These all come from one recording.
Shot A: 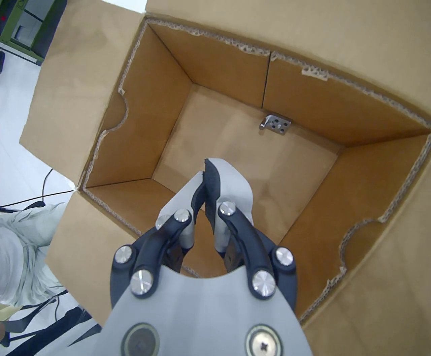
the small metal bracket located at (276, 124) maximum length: 0.046 m
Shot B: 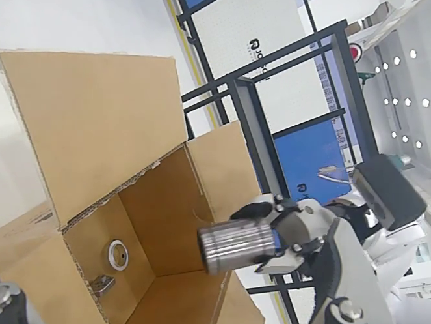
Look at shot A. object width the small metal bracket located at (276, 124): 0.026 m
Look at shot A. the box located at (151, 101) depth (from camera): 0.253 m
